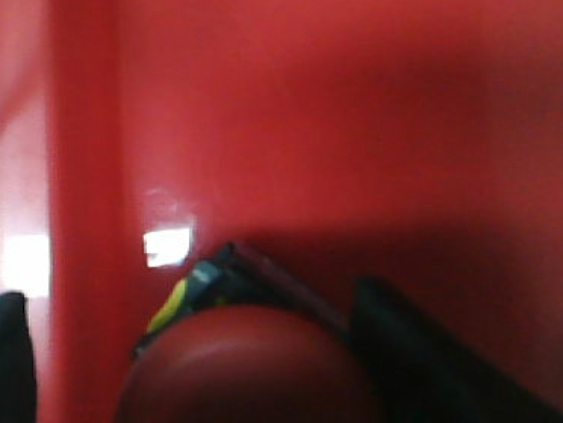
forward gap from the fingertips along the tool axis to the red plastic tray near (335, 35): 8.4 centimeters
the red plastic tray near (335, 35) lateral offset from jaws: right by 3.6 centimeters
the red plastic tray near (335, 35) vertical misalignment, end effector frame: up by 3.0 centimeters
